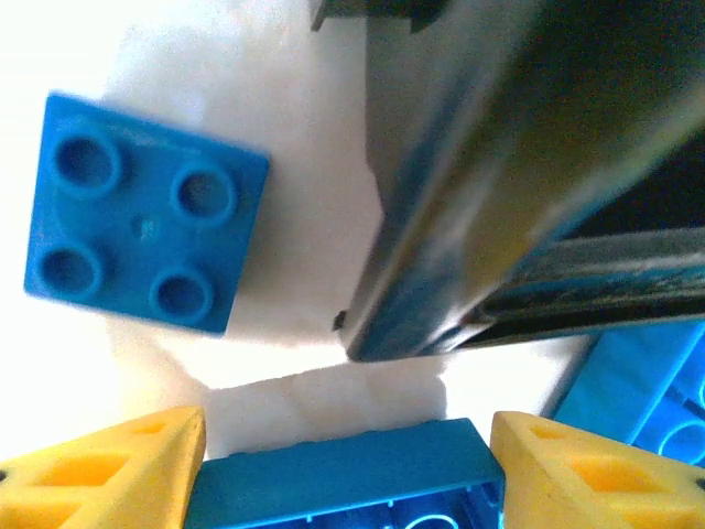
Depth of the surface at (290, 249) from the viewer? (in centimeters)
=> Somewhere near 9.0 centimeters.
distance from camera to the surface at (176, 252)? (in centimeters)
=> That's 6.7 centimeters.
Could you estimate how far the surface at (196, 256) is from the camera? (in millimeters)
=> Its depth is about 67 millimeters.
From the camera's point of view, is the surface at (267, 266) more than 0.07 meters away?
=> yes
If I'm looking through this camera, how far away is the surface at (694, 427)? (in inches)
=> 3.8 inches.
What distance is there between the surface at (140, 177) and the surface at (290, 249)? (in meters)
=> Estimated: 0.035 meters.
